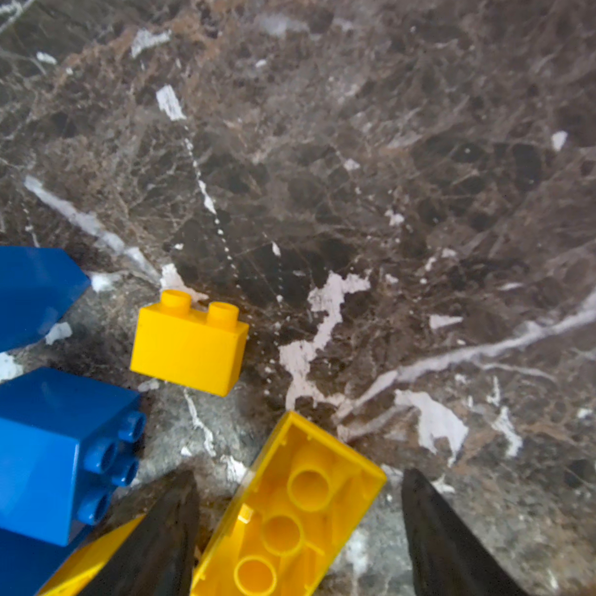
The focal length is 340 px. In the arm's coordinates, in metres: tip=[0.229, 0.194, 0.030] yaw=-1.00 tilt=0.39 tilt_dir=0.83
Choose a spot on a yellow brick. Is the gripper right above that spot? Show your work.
Yellow brick: at (292, 516)
Going straight down, the gripper lands at: (298, 489)
Offset right in the image ≈ -0.002 m
Offset up in the image ≈ -0.006 m
Image right, in the arm's axes = (cos(yaw), sin(yaw)) = (cos(-1.00), sin(-1.00)) = (0.540, -0.841)
Image up, in the arm's axes = (-sin(yaw), cos(yaw)) = (0.841, 0.540)
Move = offset right × image right + offset up × image up = -0.002 × (0.540, -0.841) + (-0.006) × (0.841, 0.540) = (-0.006, -0.002) m
New position = tip + move = (0.229, 0.194) + (-0.006, -0.002) = (0.223, 0.192) m
Distance to move = √((-0.006)² + (-0.002)²) = 0.006 m
Lined up (within 0.02 m)? 0.006 < 0.02, so yes
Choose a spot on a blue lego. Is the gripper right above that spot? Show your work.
Blue lego: at (44, 437)
Going straight down, the gripper lands at: (298, 489)
Offset right in the image ≈ -0.070 m
Offset up in the image ≈ 0.014 m
Image right, in the arm's axes = (cos(yaw), sin(yaw)) = (cos(-1.00), sin(-1.00)) = (0.540, -0.841)
Image up, in the arm's axes = (-sin(yaw), cos(yaw)) = (0.841, 0.540)
Move = offset right × image right + offset up × image up = -0.070 × (0.540, -0.841) + 0.014 × (0.841, 0.540) = (-0.026, 0.066) m
New position = tip + move = (0.229, 0.194) + (-0.026, 0.066) = (0.203, 0.260) m
Distance to move = √((-0.026)² + 0.066²) = 0.071 m
Lined up (within 0.02 m)? 0.071 ≥ 0.02, so no
